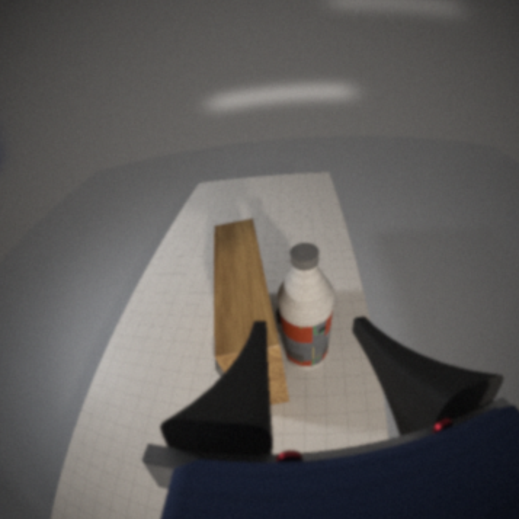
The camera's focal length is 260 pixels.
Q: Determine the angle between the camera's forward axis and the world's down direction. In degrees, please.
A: 49 deg
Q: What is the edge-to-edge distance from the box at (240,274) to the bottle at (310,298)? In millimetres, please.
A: 10 mm
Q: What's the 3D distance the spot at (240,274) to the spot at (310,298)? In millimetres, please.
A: 88 mm
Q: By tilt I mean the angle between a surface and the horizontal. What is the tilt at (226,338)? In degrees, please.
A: 0 deg
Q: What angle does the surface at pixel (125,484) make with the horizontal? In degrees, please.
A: 0 deg
